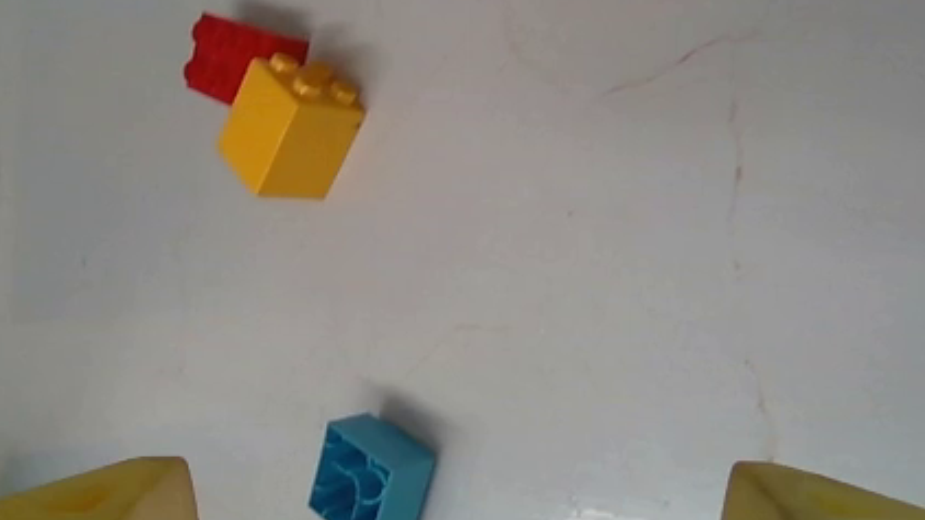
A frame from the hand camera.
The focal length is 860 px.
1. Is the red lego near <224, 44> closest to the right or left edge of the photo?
left
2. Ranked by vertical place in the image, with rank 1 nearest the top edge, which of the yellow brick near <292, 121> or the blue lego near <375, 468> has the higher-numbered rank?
the blue lego
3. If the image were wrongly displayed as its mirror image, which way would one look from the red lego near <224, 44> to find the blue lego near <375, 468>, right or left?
left
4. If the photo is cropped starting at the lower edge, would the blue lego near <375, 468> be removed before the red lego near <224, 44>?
yes
